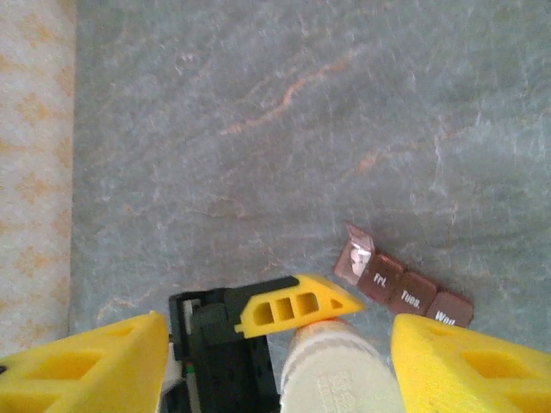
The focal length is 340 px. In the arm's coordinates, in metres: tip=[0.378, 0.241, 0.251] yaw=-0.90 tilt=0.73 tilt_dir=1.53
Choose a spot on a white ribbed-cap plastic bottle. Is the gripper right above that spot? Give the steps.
White ribbed-cap plastic bottle: pixel (336, 373)
Going straight down, the gripper lands at: (432, 243)
Offset right in the picture ≈ 0.006 m, ignoring height (the point only appears left of the landing spot because of the viewpoint)
Offset up in the picture ≈ -0.021 m
Picture right, in the arm's axes = (cos(yaw), sin(yaw)) = (cos(-0.90), sin(-0.90)) = (0.622, -0.783)
Picture up, in the arm's axes = (-sin(yaw), cos(yaw)) = (0.783, 0.622)
Move = offset right × picture right + offset up × picture up = 0.006 × (0.622, -0.783) + (-0.021) × (0.783, 0.622) = (-0.013, -0.018) m
Target = tip + move = (0.378, 0.241) + (-0.013, -0.018) = (0.365, 0.223) m
Length of the move = √((-0.013)² + (-0.018)²) = 0.022 m
Lined up (within 0.02 m)? 0.022 ≥ 0.02, so no
